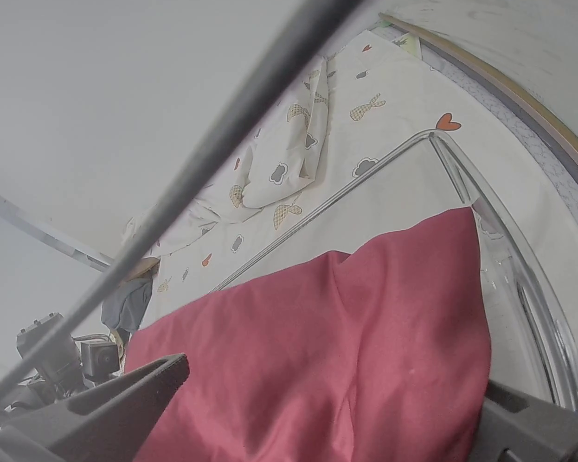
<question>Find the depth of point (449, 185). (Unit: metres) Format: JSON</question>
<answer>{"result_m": 0.254}</answer>
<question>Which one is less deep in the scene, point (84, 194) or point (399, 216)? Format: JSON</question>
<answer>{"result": "point (399, 216)"}</answer>
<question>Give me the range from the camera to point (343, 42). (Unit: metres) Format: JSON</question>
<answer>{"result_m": 0.774}</answer>
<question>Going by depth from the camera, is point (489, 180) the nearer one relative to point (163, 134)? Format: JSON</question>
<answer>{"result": true}</answer>
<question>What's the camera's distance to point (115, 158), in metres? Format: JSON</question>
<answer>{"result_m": 1.198}</answer>
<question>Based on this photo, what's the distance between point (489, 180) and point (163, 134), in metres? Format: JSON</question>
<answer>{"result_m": 1.289}</answer>
